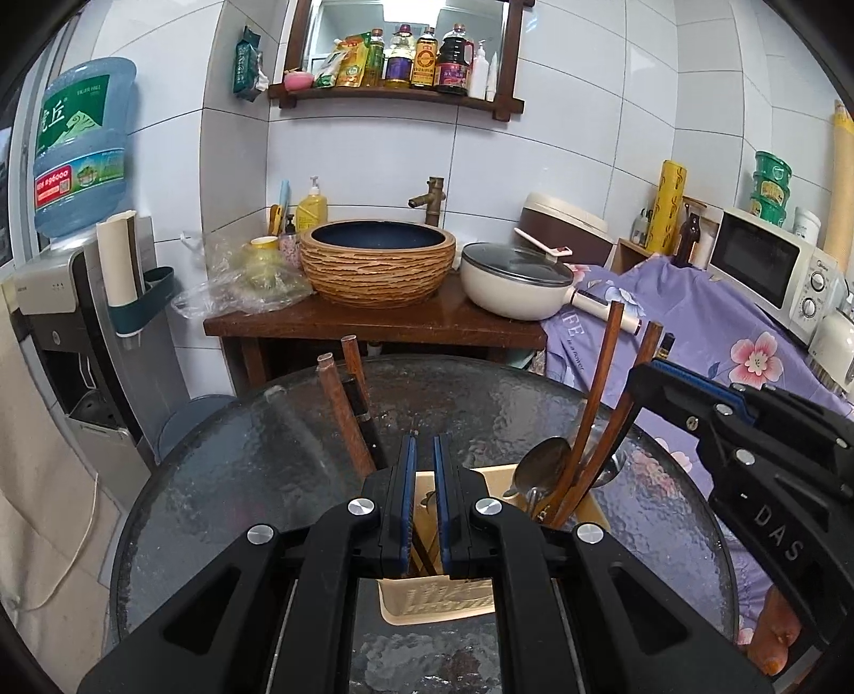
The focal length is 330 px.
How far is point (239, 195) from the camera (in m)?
0.70
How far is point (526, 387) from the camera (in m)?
0.55
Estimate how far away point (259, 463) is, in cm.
35.3
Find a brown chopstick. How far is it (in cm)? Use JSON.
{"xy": [574, 456], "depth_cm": 18.1}
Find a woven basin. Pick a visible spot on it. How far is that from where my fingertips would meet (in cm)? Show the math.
Where the fingertips would meet: at (426, 444), depth ≈ 13.1 cm
Woven basin: at (366, 263), depth ≈ 62.9 cm
Ahead = object depth − fingertip depth = 62.9 − 13.1 = 49.8 cm
Right of the fingertips ≈ -12.0 cm
Down from the fingertips ≈ -22.5 cm
Distance = √(ahead² + right² + down²) = √(49.8² + (-12.0)² + (-22.5)²) = 55.9 cm
